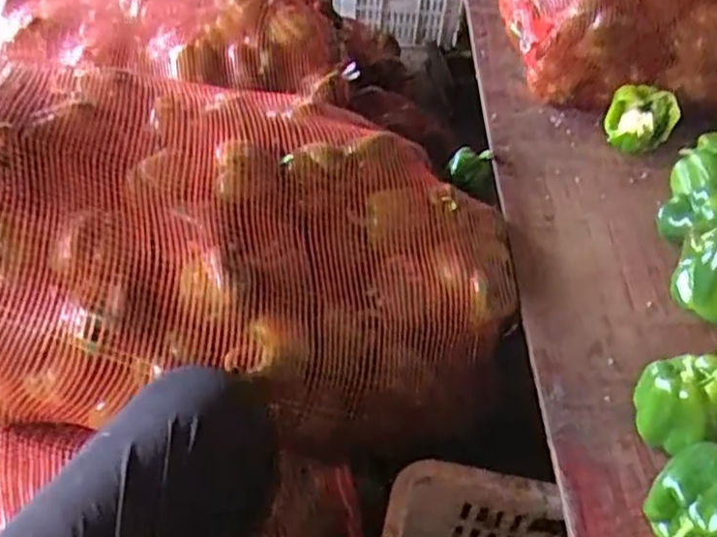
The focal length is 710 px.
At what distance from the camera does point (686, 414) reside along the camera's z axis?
0.556 metres

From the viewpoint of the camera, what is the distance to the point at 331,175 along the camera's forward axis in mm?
733

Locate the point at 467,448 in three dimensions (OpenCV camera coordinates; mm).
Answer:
(107, 176, 695)

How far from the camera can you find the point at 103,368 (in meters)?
0.599

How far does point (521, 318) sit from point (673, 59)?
46.2cm

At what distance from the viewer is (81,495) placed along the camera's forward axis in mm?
465

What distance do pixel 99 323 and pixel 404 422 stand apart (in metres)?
0.297

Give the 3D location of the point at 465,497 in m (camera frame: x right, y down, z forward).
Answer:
(0.098, 0.209, 0.645)

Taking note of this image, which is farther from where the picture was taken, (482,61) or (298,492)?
(482,61)

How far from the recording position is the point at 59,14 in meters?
1.136

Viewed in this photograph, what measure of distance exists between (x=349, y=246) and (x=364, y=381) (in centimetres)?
13.5

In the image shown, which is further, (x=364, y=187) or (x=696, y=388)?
(x=364, y=187)

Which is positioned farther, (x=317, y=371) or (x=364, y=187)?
(x=364, y=187)

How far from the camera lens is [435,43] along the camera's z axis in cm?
205.1

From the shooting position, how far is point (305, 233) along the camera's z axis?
0.698m

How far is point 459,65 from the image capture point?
1649 mm

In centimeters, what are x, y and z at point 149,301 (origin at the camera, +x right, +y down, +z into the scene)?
(-17.6, 2.8, 59.9)

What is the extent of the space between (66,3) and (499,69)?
0.685m

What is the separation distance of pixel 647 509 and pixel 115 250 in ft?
1.532

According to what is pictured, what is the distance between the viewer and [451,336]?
713 mm

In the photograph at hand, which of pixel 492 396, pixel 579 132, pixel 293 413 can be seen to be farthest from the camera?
pixel 579 132

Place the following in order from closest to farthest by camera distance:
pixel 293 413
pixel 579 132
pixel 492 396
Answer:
pixel 293 413
pixel 492 396
pixel 579 132

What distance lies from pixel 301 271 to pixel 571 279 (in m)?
0.296
